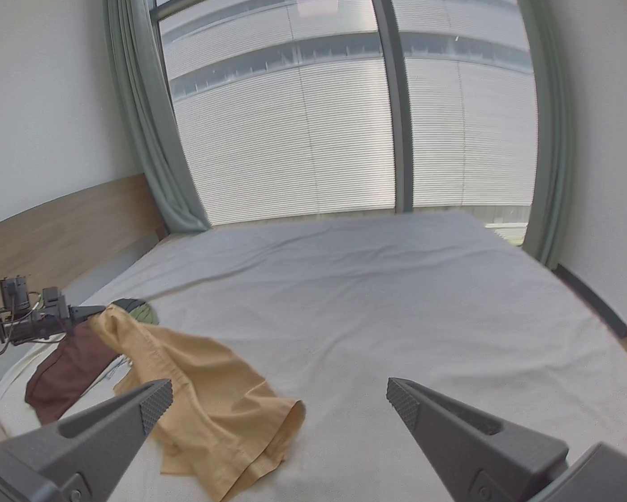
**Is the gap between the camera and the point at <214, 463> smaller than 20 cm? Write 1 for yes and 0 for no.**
0

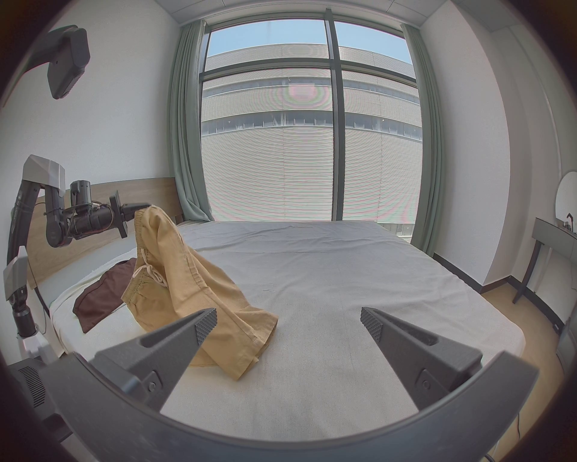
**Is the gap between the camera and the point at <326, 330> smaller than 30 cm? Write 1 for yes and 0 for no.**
0

